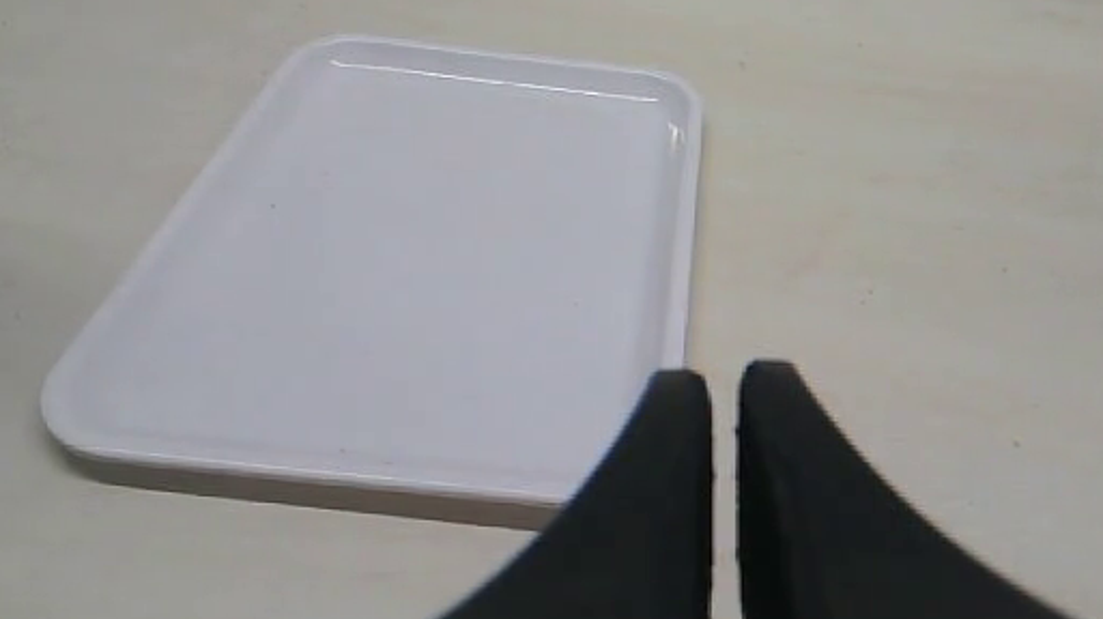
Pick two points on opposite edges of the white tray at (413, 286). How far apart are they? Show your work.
Physical size: about 19.4 cm
Opposite edges: (154, 240), (686, 297)
Size in pixels = sqrt((686 - 154)^2 + (297 - 240)^2) = 535 px
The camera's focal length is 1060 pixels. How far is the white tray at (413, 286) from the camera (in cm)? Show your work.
Depth = focal length * physical size / size in pixels = 1060 * 19.4 / 535 = 38.4 cm
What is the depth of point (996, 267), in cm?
42.7
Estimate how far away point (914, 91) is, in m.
0.54
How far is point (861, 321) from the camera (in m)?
0.39
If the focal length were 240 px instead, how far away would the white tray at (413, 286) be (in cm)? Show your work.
Depth = focal length * physical size / size in pixels = 240 * 19.4 / 535 = 8.7 cm
